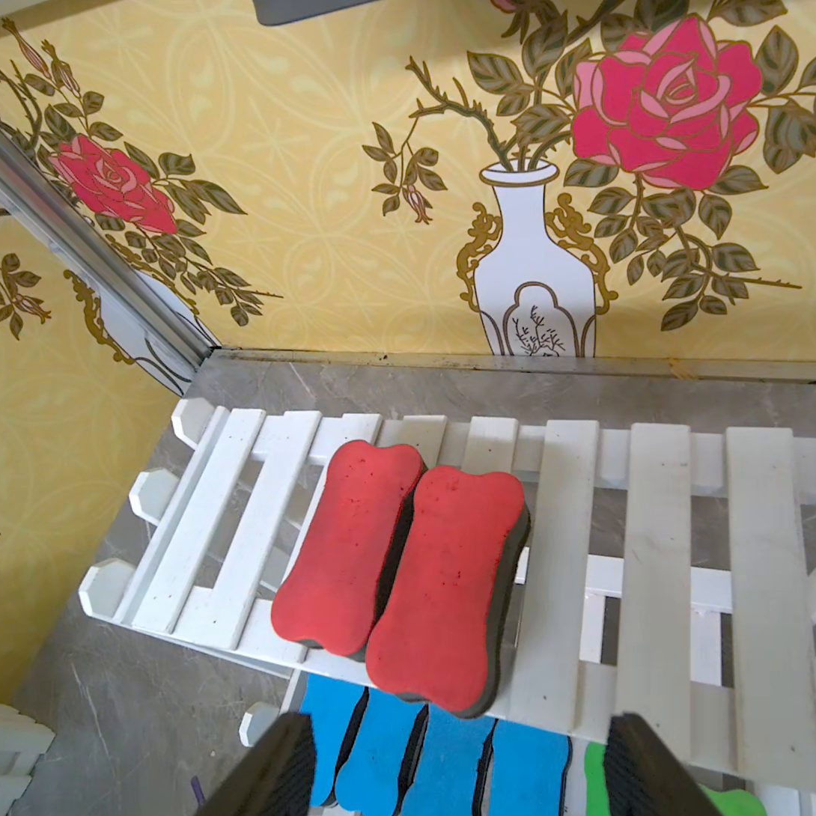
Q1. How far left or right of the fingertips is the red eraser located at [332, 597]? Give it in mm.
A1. Looks like 37 mm to the left.

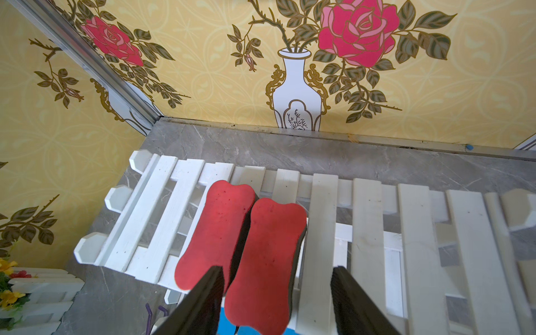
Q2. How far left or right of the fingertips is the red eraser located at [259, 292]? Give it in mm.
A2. Looks like 8 mm to the left.

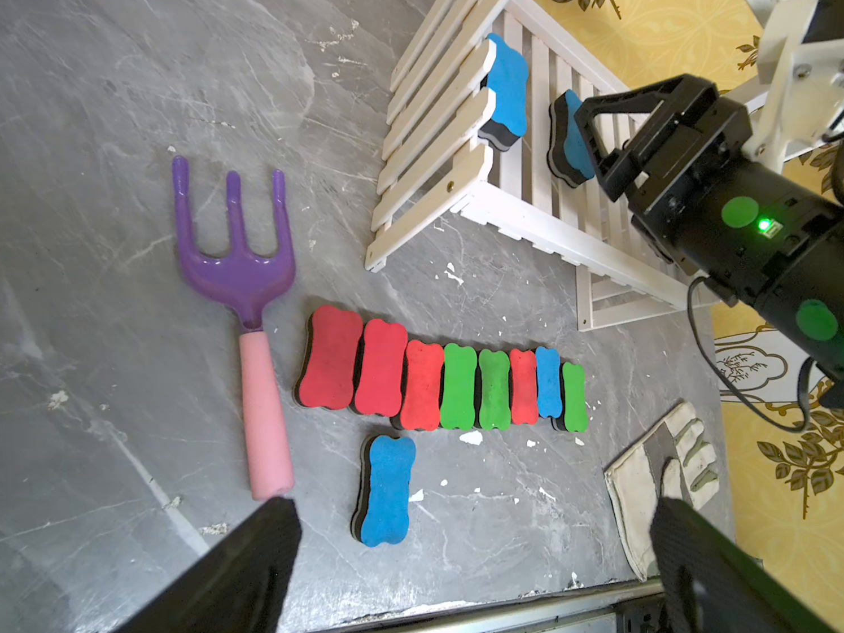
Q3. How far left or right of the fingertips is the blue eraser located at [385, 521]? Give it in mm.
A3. Looks like 62 mm to the left.

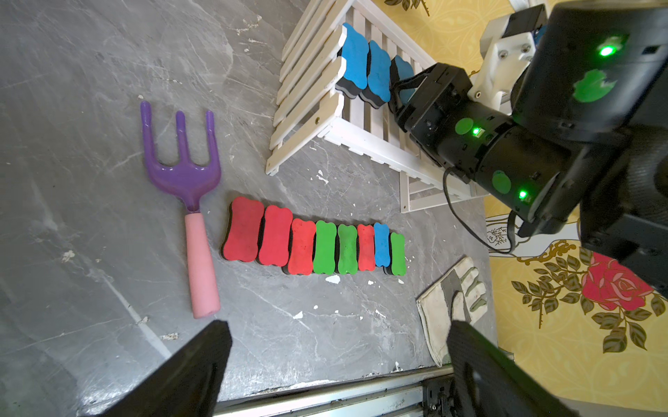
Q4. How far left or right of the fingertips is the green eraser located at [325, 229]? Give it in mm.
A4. Looks like 13 mm to the left.

